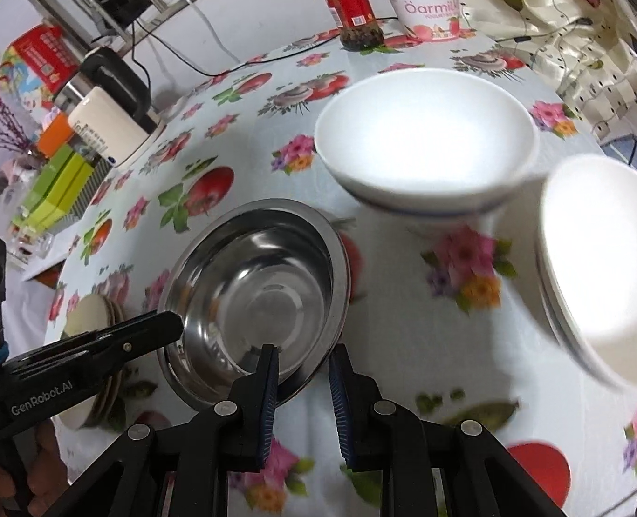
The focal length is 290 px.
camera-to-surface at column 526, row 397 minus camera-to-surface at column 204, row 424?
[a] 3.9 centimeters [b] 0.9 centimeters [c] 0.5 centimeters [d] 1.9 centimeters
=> [a] 3.9 centimeters
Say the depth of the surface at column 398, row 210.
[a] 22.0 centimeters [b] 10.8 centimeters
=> [b] 10.8 centimeters
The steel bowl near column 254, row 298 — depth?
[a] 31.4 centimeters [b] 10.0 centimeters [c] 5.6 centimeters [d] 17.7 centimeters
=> [d] 17.7 centimeters
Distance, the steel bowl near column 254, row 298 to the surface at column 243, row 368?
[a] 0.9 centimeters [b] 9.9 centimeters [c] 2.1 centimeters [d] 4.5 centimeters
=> [d] 4.5 centimeters
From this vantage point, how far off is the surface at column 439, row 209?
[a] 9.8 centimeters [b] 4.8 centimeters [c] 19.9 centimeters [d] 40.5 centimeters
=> [a] 9.8 centimeters
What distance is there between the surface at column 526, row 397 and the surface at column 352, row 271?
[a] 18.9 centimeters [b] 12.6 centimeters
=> [b] 12.6 centimeters
